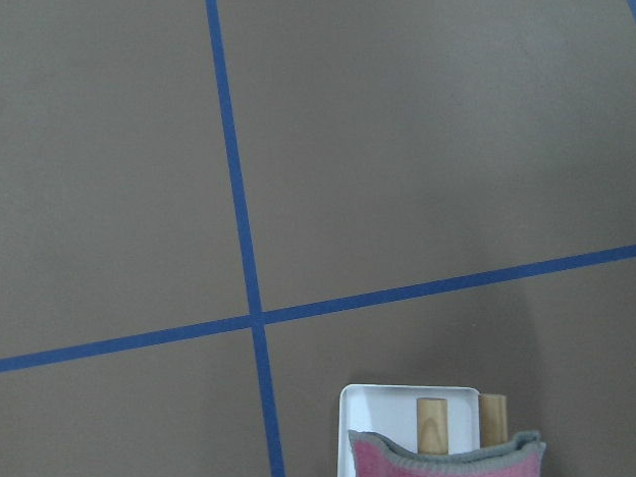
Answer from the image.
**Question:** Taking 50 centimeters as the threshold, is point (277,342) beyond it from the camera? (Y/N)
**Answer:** N.

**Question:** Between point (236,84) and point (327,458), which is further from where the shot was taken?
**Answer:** Point (236,84).

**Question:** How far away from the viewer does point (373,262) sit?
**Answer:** About 38.6 centimeters.

